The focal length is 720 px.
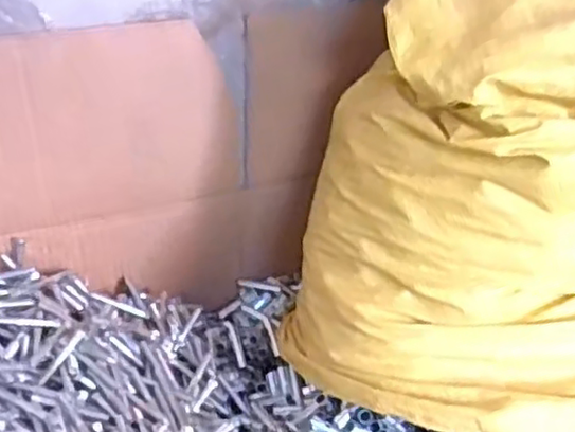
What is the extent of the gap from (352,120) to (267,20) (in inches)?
4.79

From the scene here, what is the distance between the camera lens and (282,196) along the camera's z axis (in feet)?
2.27

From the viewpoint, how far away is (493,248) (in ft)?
1.73

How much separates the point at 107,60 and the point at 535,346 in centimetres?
40.5

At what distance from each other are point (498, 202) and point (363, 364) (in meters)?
0.16

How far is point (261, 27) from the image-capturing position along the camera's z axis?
24.36 inches

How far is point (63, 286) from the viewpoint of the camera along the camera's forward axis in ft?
1.99

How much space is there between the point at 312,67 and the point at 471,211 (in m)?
0.22

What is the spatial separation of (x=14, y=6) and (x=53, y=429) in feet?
1.00

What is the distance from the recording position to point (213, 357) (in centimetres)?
62.0

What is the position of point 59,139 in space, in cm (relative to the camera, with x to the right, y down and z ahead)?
(-17.9, -5.9, 57.2)

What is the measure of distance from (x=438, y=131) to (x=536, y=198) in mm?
82

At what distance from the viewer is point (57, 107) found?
0.56 meters

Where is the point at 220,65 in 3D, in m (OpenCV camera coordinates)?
(-0.056, -0.125, 0.617)

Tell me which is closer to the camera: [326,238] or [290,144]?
[326,238]

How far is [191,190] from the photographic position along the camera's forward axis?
2.131 ft

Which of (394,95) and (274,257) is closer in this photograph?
(394,95)

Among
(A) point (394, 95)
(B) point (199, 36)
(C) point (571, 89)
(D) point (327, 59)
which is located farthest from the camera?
(D) point (327, 59)

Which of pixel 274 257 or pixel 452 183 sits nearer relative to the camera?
pixel 452 183

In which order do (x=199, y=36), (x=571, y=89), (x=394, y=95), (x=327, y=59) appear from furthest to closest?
(x=327, y=59), (x=199, y=36), (x=394, y=95), (x=571, y=89)

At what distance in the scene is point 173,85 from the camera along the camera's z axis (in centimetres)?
60.7

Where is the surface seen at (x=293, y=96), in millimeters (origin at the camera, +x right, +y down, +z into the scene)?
(6, -106, 660)

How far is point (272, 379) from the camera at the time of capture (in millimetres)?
613
